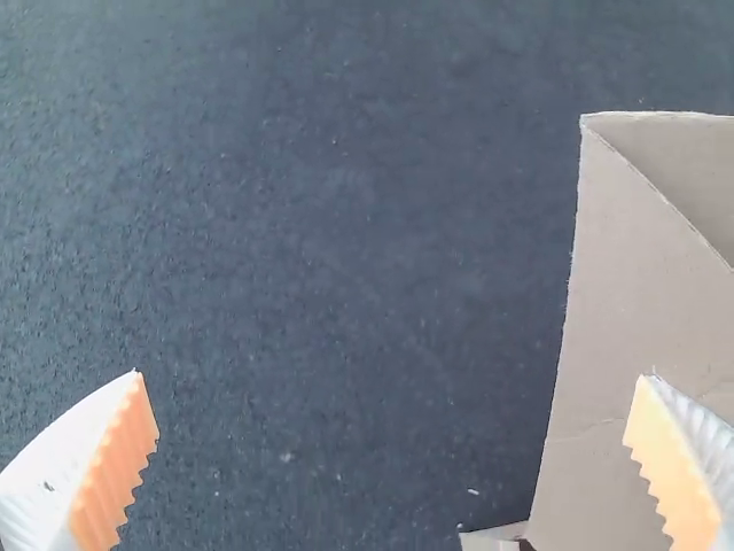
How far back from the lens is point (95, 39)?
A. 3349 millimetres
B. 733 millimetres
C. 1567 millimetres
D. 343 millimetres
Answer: D. 343 millimetres
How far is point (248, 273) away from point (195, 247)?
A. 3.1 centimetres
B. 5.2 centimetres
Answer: A. 3.1 centimetres
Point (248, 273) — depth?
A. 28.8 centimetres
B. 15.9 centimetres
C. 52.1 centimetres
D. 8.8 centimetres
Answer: A. 28.8 centimetres
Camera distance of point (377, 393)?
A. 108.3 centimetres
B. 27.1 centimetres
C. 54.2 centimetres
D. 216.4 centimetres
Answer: B. 27.1 centimetres
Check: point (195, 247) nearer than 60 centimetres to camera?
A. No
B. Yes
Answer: B. Yes
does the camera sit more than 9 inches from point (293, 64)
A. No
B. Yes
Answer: B. Yes
